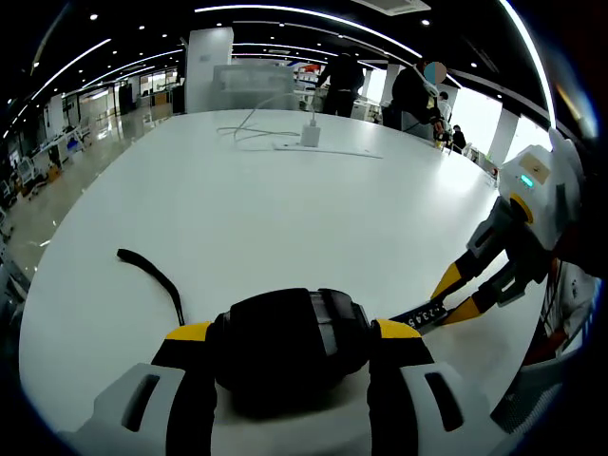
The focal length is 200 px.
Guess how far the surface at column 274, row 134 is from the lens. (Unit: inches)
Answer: 21.3 in
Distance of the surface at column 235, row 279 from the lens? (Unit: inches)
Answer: 7.2 in
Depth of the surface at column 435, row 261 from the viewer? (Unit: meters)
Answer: 0.238 m
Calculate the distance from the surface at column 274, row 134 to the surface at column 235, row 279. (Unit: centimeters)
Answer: 49.0 cm
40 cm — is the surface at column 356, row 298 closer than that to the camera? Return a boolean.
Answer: true
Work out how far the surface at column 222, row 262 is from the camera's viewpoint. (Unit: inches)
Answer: 7.7 in
